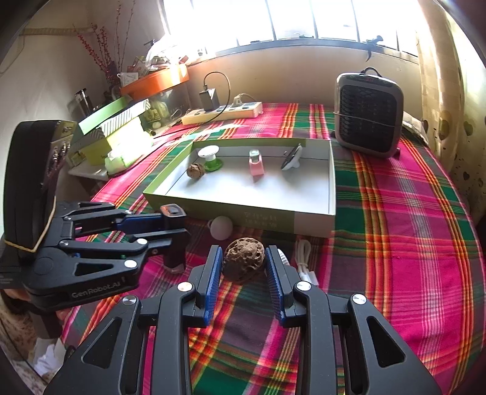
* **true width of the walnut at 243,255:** 2.3 cm
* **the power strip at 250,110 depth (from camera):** 45.1 cm
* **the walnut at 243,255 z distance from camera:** 10.6 cm
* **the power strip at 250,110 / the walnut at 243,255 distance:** 44.2 cm
